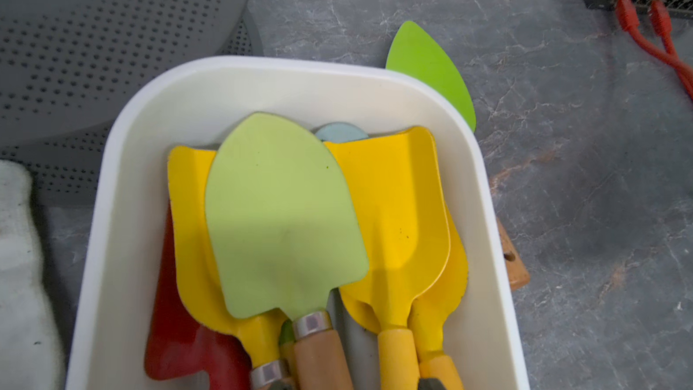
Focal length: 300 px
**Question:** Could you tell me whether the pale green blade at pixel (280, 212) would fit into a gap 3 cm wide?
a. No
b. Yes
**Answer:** a.

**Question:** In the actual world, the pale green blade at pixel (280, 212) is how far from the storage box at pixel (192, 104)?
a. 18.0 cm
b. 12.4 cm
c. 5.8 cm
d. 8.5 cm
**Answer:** c.

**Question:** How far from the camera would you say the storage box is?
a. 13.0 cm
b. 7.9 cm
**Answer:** a.

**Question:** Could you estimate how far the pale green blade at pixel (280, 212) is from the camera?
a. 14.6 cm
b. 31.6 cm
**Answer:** a.

